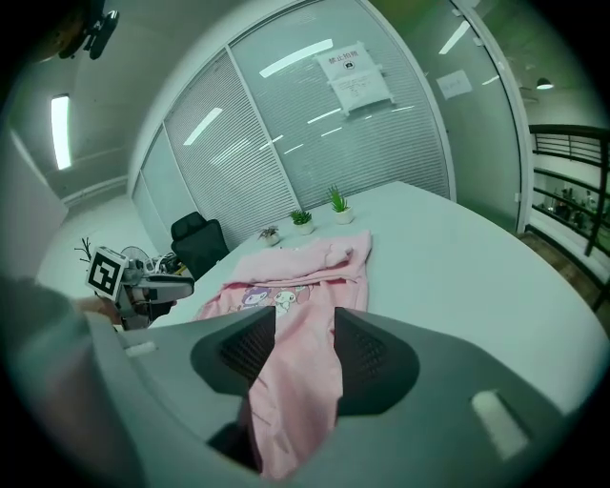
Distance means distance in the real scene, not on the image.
Question: What's the length of the vector from the point at 286,371 to the point at 269,257? Round it. Write numbers in words.
Answer: twenty-seven centimetres

Question: distance camera the point at 208,141
Round it. Write numbers in words.
Answer: ninety-eight centimetres

Question: dist the point at 291,136 to the point at 254,347? Round it. Write numbers in words.
Answer: one hundred nine centimetres

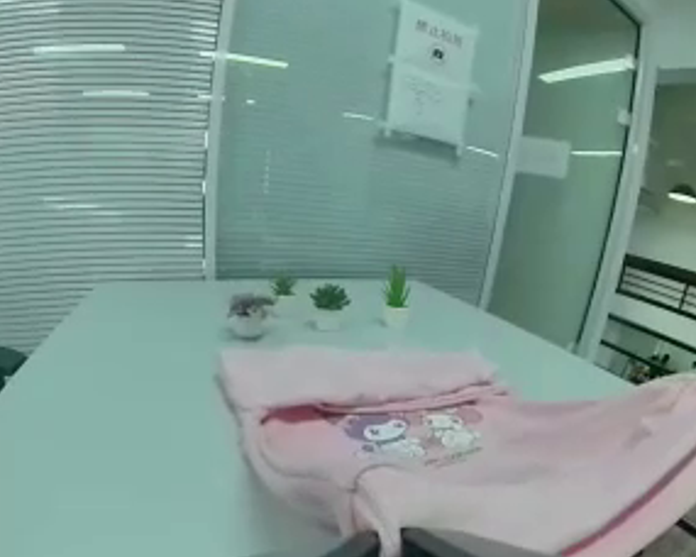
Question: What's the length of the vector from the point at 540,257 to the point at 418,360? Round it. Write numbers in words.
Answer: one hundred seventy-eight centimetres

Question: distance camera the point at 418,160
Round it. Write numbers in words.
Answer: one hundred thirty centimetres

Question: dist the point at 599,108 to the point at 240,37? Round it. Write numbers in words.
Answer: one hundred eighty-three centimetres

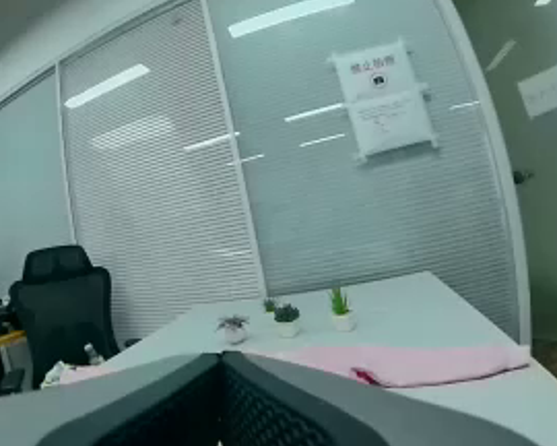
Question: What's the length of the vector from the point at 7,219 to the point at 467,108? Round it. Write numbers in words.
Answer: two hundred eighty-six centimetres

Question: distance camera the point at 467,108
Round it. Write numbers in words.
Answer: one hundred twenty centimetres

Question: dist the point at 456,118 to the point at 143,327? Round it. Write numbers in words.
Answer: one hundred eighty-one centimetres

